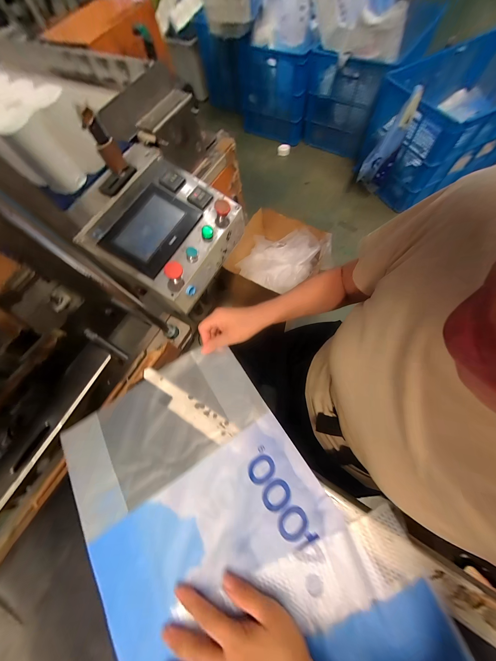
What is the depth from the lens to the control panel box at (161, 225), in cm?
54.4
